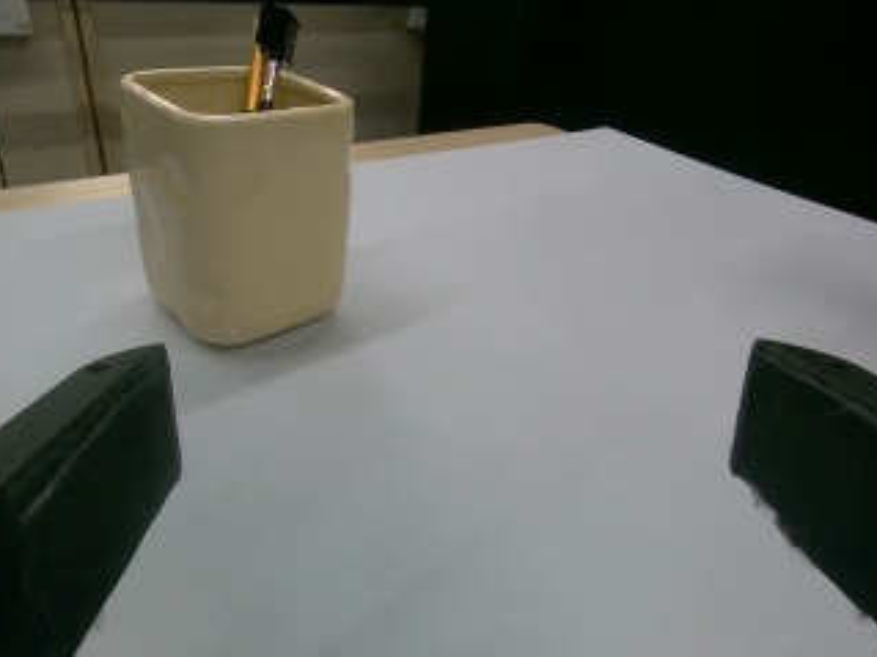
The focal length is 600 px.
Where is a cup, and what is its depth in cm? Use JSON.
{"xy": [240, 204], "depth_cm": 24.1}
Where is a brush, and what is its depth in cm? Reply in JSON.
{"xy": [268, 50], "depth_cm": 29.2}
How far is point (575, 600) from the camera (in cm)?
19.5
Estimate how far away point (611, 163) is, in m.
0.59
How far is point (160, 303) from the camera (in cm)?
30.1
